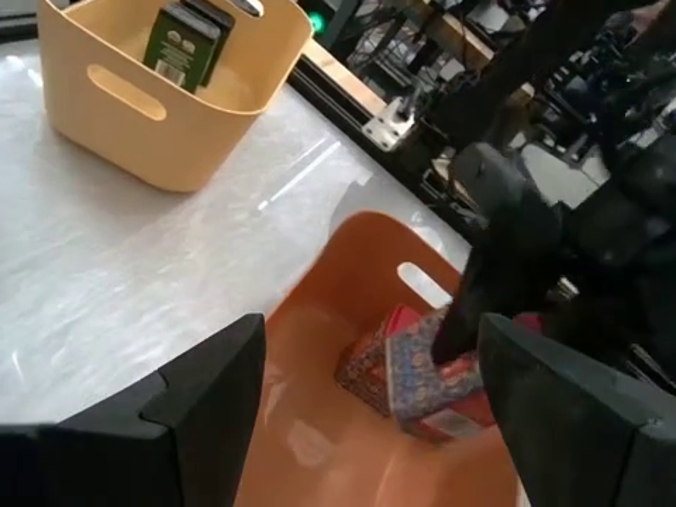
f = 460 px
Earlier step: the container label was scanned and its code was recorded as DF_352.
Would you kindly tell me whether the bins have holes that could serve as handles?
Yes, they do.
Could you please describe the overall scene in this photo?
Two open plastic bins with handle holes sit on a shiny, pale work surface, and each holds some small boxes or tins. Black gripper fingers frame the bottom of the view, and another dark gripper or arm reaches into the nearer bin. Cables and assorted equipment clutter the background.
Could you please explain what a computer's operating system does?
An operating system manages a computer's hardware and lets other programs run on it.
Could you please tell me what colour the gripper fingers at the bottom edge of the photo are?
They are black.
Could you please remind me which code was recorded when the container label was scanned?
The recorded code was DF_352.
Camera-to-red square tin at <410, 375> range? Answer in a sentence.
The red square tin at <410, 375> sits 25.6 cm from the camera.
